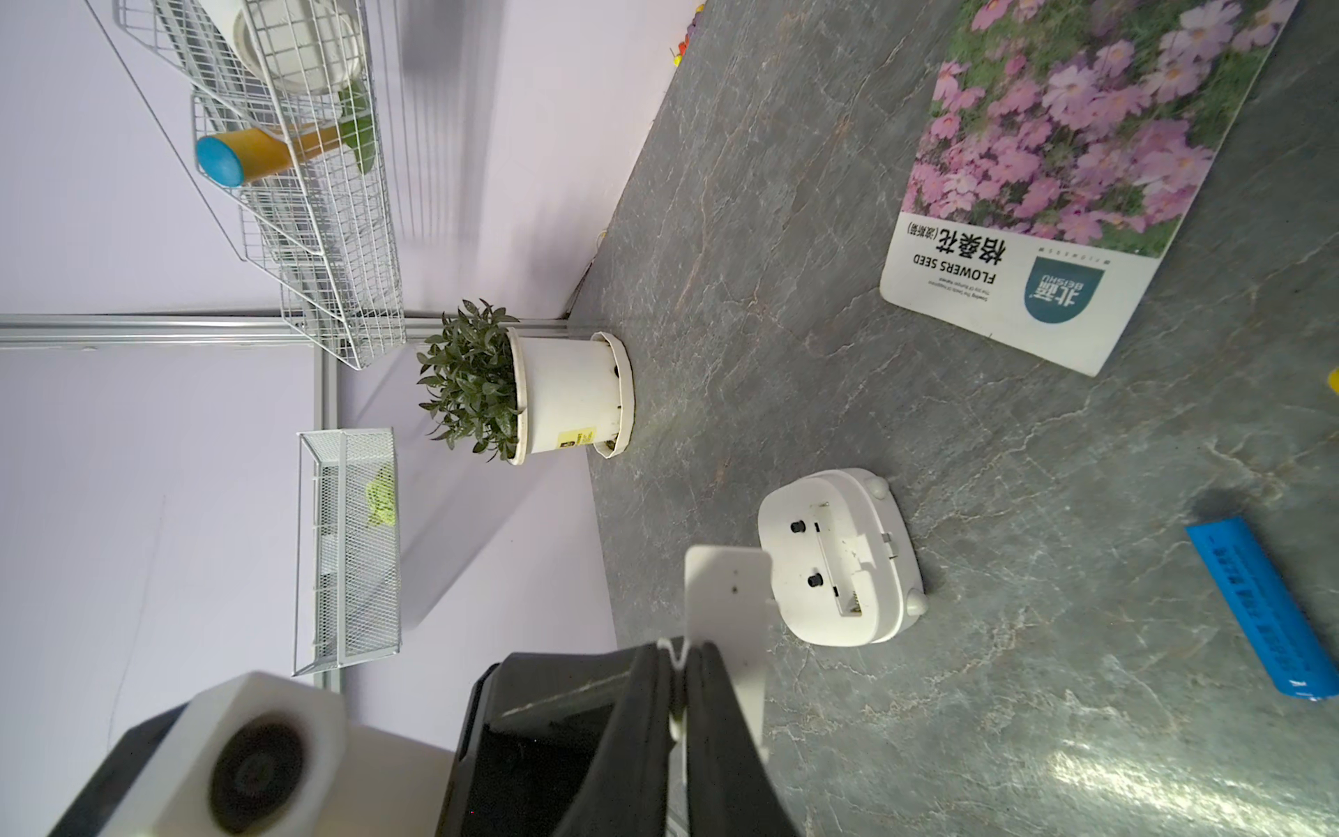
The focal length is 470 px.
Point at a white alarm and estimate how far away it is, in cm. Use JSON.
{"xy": [841, 555], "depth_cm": 26.0}
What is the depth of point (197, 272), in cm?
61.1
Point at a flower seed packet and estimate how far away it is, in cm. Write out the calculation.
Location: (1072, 167)
Opposite edges: (933, 90), (1199, 191)
Apparent span = √((1199 - 933)² + (191 - 90)²) = 285 px
Actual span ≈ 11.9 cm
Depth = focal length · actual span / apparent span = 470 · 11.9 / 285 = 19.6 cm
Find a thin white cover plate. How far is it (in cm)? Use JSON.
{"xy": [725, 600], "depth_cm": 9.8}
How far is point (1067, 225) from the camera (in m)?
0.19
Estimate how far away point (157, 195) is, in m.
0.50
